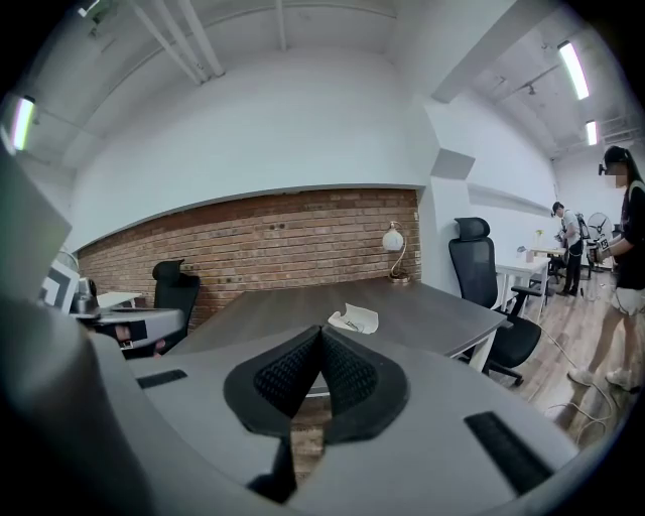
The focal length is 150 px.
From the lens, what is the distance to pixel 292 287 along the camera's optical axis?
1.04 metres

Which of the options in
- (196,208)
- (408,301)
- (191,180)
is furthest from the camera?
(196,208)

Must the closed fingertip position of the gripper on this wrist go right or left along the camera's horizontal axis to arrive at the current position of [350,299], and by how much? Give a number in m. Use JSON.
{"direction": "right", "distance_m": 0.143}

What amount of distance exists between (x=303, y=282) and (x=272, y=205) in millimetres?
584

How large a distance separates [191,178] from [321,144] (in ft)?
3.07

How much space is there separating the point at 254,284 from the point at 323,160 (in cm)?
95.9

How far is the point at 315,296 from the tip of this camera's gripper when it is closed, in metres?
0.75

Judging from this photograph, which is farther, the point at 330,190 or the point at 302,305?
the point at 330,190

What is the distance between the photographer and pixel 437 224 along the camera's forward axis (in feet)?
2.88

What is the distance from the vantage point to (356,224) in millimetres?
1039

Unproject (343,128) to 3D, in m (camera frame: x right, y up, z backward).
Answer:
(0.131, 0.864, -0.842)

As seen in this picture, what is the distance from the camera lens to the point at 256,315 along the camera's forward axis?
2.079 ft

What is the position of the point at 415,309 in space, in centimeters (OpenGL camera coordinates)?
(38.2, -22.2, -55.8)

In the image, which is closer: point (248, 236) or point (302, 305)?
point (302, 305)

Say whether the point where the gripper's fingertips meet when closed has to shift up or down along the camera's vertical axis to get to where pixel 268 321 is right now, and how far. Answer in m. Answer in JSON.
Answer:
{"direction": "down", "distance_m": 0.217}

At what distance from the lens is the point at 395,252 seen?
1.07 meters

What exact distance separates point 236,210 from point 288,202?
38.7 centimetres

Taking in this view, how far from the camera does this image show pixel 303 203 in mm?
1003

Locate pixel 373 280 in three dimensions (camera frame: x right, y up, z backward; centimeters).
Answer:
(34.9, -16.9, -103.2)

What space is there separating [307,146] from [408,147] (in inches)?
28.44

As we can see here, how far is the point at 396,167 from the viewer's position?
0.89m

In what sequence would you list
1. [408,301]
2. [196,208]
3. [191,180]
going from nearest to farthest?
[408,301]
[191,180]
[196,208]

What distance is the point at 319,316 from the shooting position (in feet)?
1.98

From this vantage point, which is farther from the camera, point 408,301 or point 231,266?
point 231,266

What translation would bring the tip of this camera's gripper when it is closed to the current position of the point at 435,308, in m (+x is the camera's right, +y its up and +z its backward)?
(0.474, -0.165, -0.425)

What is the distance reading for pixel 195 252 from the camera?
98.3 cm

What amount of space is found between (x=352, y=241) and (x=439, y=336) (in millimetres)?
780
